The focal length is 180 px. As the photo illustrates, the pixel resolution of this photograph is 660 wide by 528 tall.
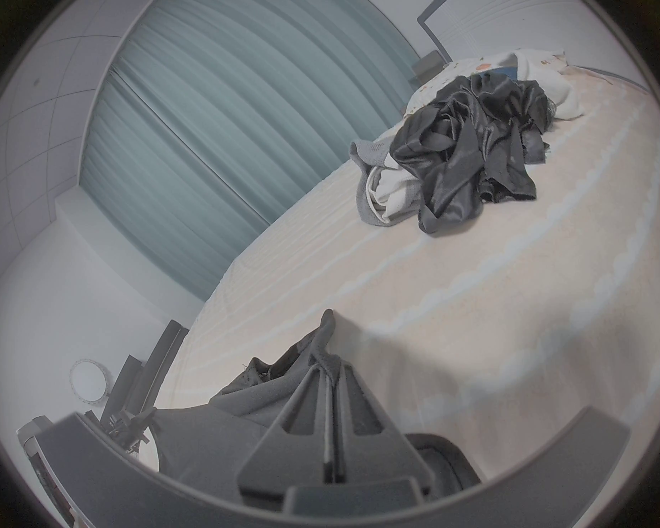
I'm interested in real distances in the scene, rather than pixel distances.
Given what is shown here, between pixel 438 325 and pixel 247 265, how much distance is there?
80.8 centimetres

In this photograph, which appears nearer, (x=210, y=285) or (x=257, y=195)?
(x=257, y=195)

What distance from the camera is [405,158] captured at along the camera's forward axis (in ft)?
0.612

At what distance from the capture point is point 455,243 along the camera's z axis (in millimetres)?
163

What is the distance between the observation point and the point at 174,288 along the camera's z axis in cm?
186.2

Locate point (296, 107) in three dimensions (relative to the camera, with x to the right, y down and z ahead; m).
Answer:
(-0.215, -1.034, 0.993)

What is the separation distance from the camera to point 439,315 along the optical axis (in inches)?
5.15

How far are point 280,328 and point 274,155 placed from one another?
1300mm

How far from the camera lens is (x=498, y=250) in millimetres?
125

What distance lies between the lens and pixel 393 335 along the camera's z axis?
148mm

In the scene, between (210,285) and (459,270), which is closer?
(459,270)

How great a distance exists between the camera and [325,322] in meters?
0.193

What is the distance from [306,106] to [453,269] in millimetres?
1366

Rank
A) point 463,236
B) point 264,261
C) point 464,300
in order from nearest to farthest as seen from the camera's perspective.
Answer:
point 464,300, point 463,236, point 264,261

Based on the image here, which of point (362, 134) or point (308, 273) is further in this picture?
point (362, 134)

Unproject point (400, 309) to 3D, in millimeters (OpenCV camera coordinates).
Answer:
(65, 41, 161)

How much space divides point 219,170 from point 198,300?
5.577ft

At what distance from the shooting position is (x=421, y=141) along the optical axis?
0.553 ft

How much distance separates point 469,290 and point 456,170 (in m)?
0.123

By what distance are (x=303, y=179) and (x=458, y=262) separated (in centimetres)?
133.7

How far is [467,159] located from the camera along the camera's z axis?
0.504ft

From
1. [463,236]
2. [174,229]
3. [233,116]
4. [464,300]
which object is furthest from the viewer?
[174,229]

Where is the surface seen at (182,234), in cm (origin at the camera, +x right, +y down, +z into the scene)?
(-147.8, -29.8, 153.4)
